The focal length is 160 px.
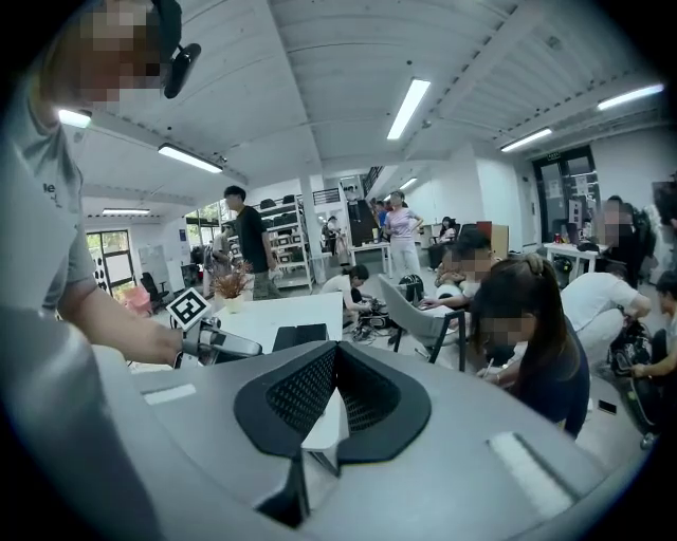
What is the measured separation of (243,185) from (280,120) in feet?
7.543

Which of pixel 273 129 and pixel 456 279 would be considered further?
pixel 273 129

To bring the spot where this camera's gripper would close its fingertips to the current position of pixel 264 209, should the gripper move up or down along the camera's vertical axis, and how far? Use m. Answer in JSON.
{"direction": "up", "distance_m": 1.269}

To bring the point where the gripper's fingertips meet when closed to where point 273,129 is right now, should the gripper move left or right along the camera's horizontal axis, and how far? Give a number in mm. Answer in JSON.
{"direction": "left", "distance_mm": 1018}

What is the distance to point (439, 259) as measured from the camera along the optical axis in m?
3.165

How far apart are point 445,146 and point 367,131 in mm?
2028

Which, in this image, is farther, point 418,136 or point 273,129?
point 418,136

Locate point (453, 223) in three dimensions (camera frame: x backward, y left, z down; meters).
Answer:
(-3.132, -2.611, -0.937)

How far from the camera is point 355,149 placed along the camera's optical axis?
311.2 cm

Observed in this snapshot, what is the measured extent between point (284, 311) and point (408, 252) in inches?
74.39

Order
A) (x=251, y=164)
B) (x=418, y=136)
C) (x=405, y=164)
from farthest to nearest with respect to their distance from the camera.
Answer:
(x=405, y=164) → (x=251, y=164) → (x=418, y=136)

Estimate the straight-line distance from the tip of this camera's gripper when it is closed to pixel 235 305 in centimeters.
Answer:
82.9

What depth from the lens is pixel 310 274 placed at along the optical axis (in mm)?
3835

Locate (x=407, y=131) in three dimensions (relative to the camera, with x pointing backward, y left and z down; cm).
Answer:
(-243.9, -135.0, -259.2)

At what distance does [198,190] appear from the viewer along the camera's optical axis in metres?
3.234

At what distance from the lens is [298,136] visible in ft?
7.711

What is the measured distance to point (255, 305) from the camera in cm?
81.6

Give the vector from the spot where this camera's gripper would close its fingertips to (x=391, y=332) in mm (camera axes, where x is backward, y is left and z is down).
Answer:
(-1483, -579, 671)

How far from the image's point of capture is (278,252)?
11.934 feet

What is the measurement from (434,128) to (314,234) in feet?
11.270

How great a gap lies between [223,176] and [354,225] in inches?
190.72

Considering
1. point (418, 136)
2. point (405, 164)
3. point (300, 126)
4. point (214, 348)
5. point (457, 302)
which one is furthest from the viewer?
point (405, 164)

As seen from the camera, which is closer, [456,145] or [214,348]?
[214,348]

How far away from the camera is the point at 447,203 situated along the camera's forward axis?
359.4 cm

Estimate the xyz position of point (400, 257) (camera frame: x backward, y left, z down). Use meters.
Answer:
(-2.206, -0.888, -0.106)

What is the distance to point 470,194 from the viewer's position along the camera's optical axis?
111.00 inches

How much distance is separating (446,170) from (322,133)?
10.483ft
